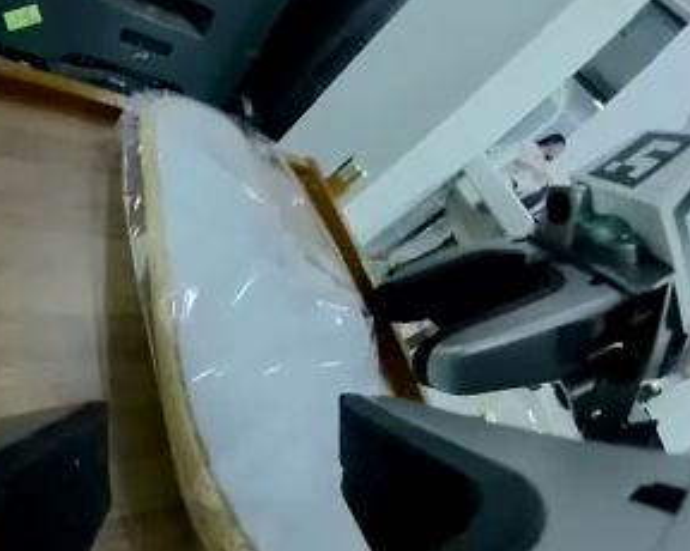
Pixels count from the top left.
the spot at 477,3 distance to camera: 0.527 m
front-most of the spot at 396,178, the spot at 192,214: The spot at 192,214
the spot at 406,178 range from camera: 0.680 m
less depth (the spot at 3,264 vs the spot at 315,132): The spot at 3,264
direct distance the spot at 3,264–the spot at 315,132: 0.687 m
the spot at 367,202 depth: 0.692 m
